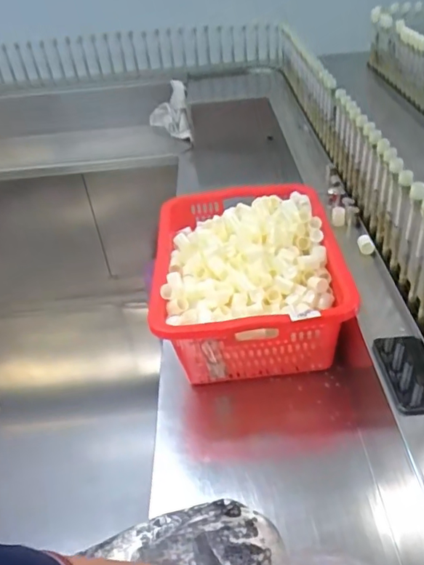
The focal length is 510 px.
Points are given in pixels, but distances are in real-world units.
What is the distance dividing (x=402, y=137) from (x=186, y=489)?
1.418 meters

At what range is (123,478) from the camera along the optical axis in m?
2.413

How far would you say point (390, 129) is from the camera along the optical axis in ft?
5.915

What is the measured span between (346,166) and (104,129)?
1073 mm

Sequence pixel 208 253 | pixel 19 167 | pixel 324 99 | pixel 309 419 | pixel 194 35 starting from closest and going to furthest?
pixel 309 419 → pixel 208 253 → pixel 324 99 → pixel 19 167 → pixel 194 35

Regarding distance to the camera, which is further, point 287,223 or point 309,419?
point 287,223

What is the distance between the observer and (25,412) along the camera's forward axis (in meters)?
2.425

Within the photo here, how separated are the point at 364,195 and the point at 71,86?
4.230ft

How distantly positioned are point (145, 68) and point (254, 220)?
146.6 centimetres

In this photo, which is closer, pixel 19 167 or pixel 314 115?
pixel 314 115

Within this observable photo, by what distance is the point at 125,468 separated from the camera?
2416 millimetres

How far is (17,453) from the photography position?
241.4 centimetres

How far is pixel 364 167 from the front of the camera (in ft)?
3.488

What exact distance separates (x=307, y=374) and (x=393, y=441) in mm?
199

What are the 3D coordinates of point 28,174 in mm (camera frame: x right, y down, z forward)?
(-602, -350, 1809)

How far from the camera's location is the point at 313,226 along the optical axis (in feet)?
3.332

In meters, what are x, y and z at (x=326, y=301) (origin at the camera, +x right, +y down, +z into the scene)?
(0.207, 0.035, 0.906)

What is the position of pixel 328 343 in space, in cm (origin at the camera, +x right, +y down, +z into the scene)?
(21.0, 11.1, 90.1)

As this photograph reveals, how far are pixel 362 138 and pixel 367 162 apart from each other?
5.2 centimetres

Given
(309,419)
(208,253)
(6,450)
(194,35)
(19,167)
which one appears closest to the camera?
(309,419)

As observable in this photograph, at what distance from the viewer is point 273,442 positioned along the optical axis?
0.875 metres

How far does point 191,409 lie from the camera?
0.929 meters

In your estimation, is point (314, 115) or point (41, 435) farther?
point (41, 435)
